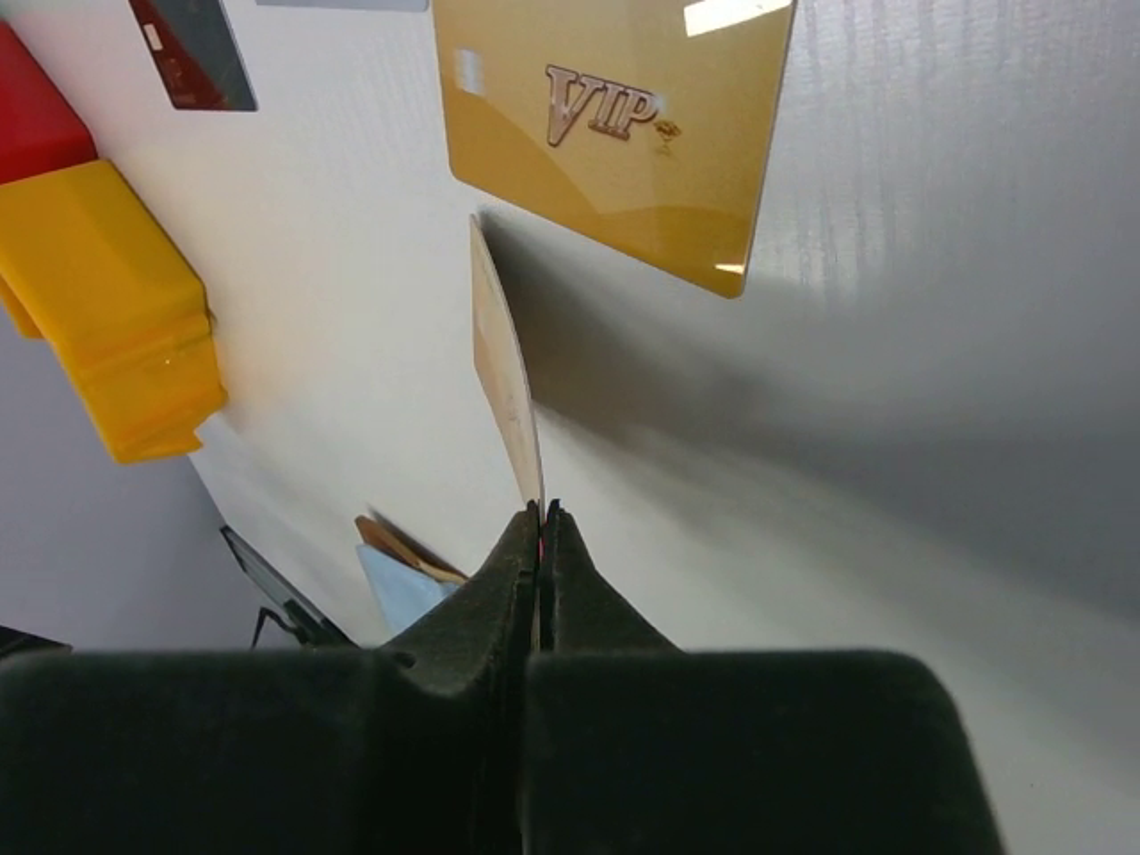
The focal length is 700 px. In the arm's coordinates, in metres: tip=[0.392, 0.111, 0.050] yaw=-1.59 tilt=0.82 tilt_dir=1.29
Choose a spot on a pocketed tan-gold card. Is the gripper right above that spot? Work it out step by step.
Pocketed tan-gold card: at (615, 116)
Where the gripper would land: (655, 447)
Error right in the picture ≈ -0.013 m
Error up in the picture ≈ 0.074 m
Picture right, in the arm's axes = (cos(yaw), sin(yaw)) = (cos(-1.59), sin(-1.59)) = (-0.019, -1.000)
Picture up, in the arm's axes = (-sin(yaw), cos(yaw)) = (1.000, -0.019)
Move = error right × picture right + error up × picture up = -0.013 × (-0.019, -1.000) + 0.074 × (1.000, -0.019) = (0.074, 0.012) m
Target = tip + move = (0.392, 0.111) + (0.074, 0.012) = (0.466, 0.123) m
Distance to move = √(0.074² + 0.012²) = 0.075 m
Lined up (within 0.02 m)? 0.075 ≥ 0.02, so no
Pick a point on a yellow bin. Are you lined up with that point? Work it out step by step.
Yellow bin: at (97, 284)
Where the gripper would land: (655, 447)
Error right in the picture ≈ -0.329 m
Error up in the picture ≈ -0.055 m (measured parallel to the ground, though from here the point appears above the landing spot)
Picture right, in the arm's axes = (cos(yaw), sin(yaw)) = (cos(-1.59), sin(-1.59)) = (-0.019, -1.000)
Picture up, in the arm's axes = (-sin(yaw), cos(yaw)) = (1.000, -0.019)
Move = error right × picture right + error up × picture up = -0.329 × (-0.019, -1.000) + (-0.055) × (1.000, -0.019) = (-0.049, 0.330) m
Target = tip + move = (0.392, 0.111) + (-0.049, 0.330) = (0.343, 0.441) m
Distance to move = √((-0.049)² + 0.330²) = 0.334 m
Lined up (within 0.02 m)? 0.334 ≥ 0.02, so no
